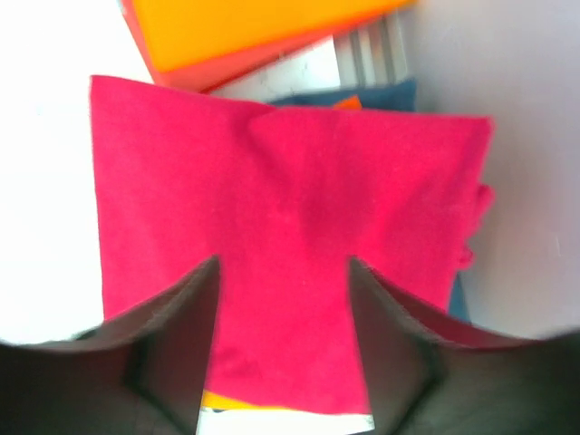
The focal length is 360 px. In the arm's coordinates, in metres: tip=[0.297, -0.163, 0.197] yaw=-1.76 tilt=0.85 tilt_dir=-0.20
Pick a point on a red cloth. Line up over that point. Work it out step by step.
Red cloth: at (286, 190)
Where the gripper would land: (282, 247)
Error right in the picture ≈ 0.002 m
Error up in the picture ≈ 0.038 m
Picture right, in the arm's axes = (cos(yaw), sin(yaw)) = (cos(-1.76), sin(-1.76)) = (-0.188, -0.982)
Picture up, in the arm's axes = (-sin(yaw), cos(yaw)) = (0.982, -0.188)
Move = error right × picture right + error up × picture up = 0.002 × (-0.188, -0.982) + 0.038 × (0.982, -0.188) = (0.037, -0.009) m
Goal = tip + move = (0.297, -0.163) + (0.037, -0.009) = (0.334, -0.172) m
Length of the move = √(0.037² + (-0.009)²) = 0.038 m
Lined up to begin with (within 0.02 m)? 0.038 ≥ 0.02, so no
